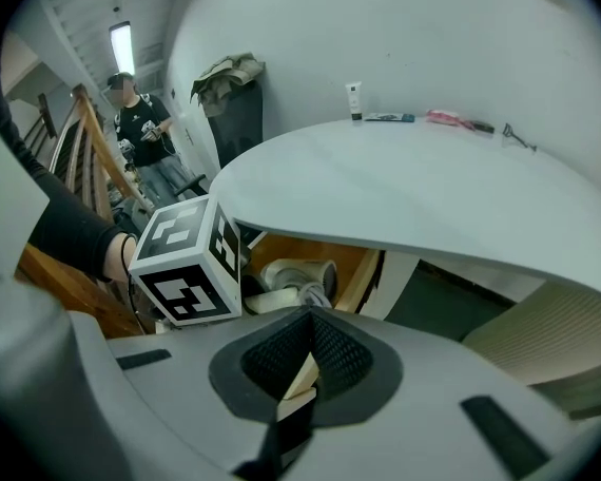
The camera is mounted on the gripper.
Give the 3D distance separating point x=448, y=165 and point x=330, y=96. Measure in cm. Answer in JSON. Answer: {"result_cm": 61.7}
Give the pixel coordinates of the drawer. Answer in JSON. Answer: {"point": [363, 269]}
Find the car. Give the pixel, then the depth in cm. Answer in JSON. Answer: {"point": null, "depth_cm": null}
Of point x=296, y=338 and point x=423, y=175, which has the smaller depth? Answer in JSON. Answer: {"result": "point x=296, y=338"}
